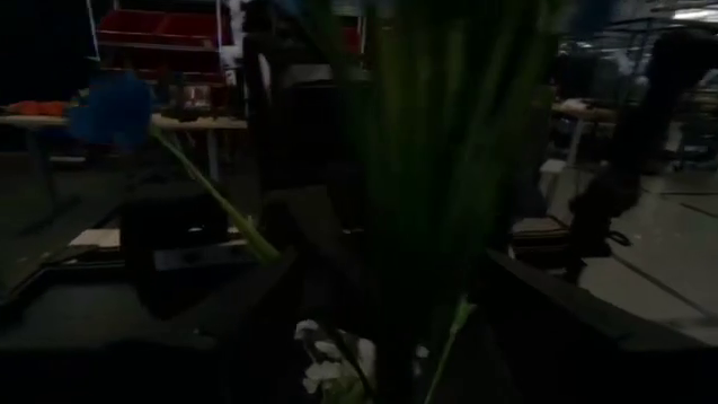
Camera-to-point (103, 185) range? approx. 3.36 meters
Which has the larger depth value, point (407, 121) or point (58, 159)? point (58, 159)
Need depth of point (105, 200) from the camera. approx. 3.03 meters
